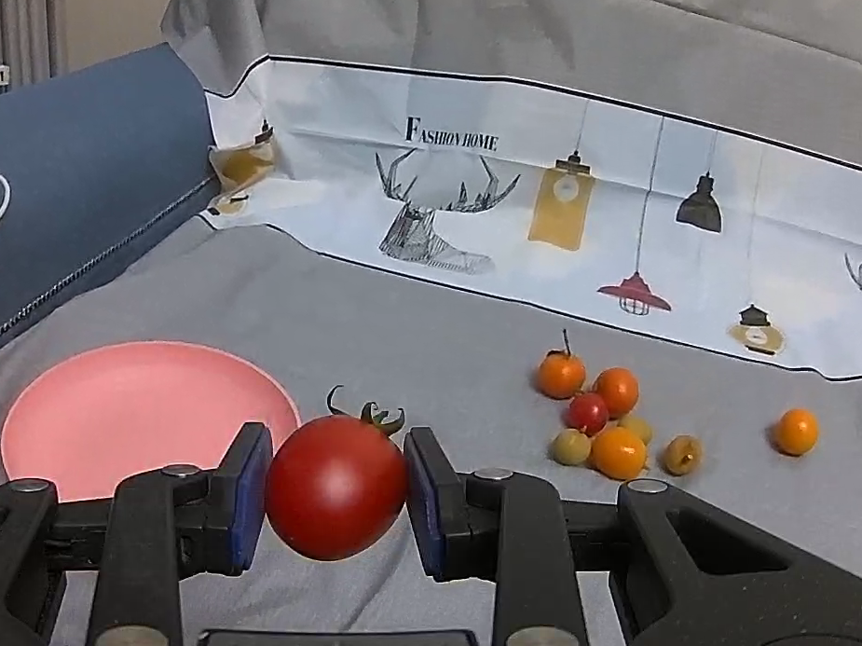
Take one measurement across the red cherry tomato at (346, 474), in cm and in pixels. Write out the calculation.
Actual span ≈ 2.8 cm
Edges: (283, 539), (386, 435)
Span in pixels = sqrt((386 - 283)^2 + (539 - 435)^2) = 146 px
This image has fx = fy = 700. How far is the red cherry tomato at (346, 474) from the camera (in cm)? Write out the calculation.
Depth = focal length * actual span / span in pixels = 700 * 2.8 / 146 = 13.4 cm
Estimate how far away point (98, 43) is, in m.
1.171
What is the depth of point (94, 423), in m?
0.460
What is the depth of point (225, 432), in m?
0.469
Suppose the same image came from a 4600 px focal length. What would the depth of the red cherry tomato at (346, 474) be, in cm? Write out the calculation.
Depth = focal length * actual span / span in pixels = 4600 * 2.8 / 146 = 88.2 cm
